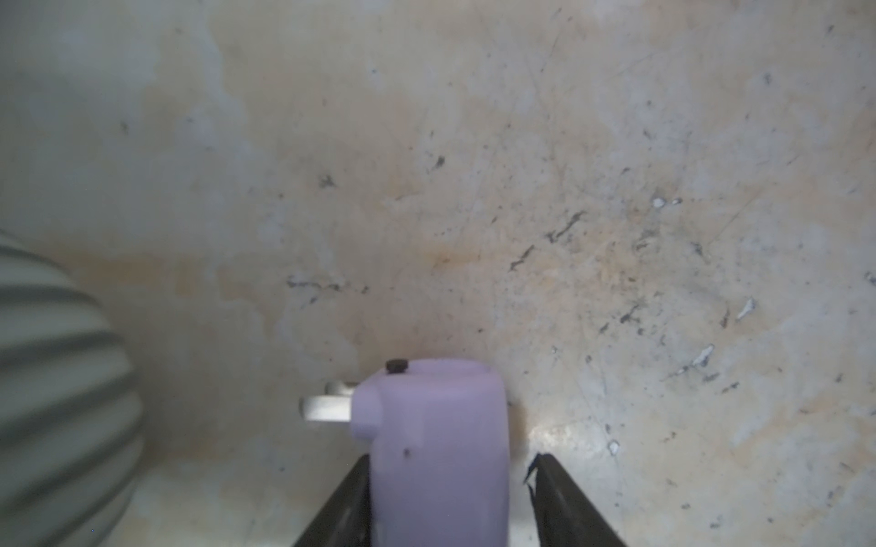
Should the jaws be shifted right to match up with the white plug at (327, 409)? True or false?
false
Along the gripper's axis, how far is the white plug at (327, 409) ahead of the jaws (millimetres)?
Around 6 mm to go.
